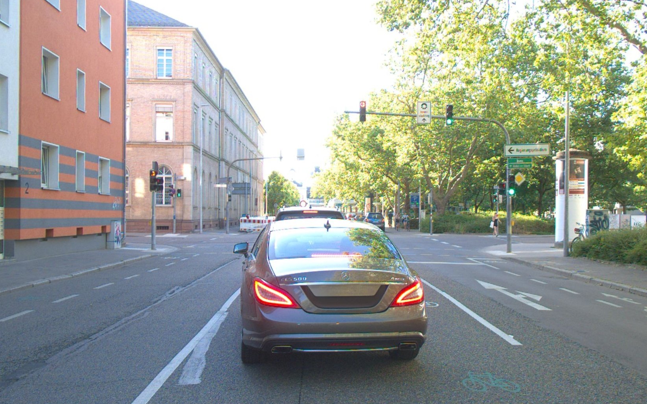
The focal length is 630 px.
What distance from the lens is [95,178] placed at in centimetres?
2390

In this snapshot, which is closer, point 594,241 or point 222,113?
point 594,241

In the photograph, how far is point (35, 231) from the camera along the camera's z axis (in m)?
18.9

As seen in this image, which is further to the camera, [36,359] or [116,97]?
[116,97]

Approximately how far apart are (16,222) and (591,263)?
16939mm

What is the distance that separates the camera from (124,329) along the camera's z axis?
864 centimetres

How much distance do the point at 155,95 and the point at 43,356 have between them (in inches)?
1545

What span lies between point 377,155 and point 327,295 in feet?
203

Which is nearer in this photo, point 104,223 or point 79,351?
point 79,351

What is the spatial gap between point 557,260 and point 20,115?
16999mm

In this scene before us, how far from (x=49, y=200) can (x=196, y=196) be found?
26962mm

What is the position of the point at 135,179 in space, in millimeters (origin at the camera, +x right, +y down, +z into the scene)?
(-13080, -1512, 44278)

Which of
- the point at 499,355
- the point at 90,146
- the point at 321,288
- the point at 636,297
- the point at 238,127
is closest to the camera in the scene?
the point at 321,288

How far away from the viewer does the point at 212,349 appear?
7167mm

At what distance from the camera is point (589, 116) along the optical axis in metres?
49.5

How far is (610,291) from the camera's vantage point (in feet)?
44.3

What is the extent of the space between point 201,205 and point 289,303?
43100mm

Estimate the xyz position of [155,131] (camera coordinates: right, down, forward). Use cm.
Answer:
(-1168, -466, 4443)

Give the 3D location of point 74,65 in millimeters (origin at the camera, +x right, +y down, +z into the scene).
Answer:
(-8478, -4433, 21816)

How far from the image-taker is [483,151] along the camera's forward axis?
2337 inches

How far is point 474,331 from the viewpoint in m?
8.38

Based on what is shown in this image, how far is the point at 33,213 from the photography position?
1872 cm

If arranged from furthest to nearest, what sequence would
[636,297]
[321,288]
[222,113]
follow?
[222,113]
[636,297]
[321,288]
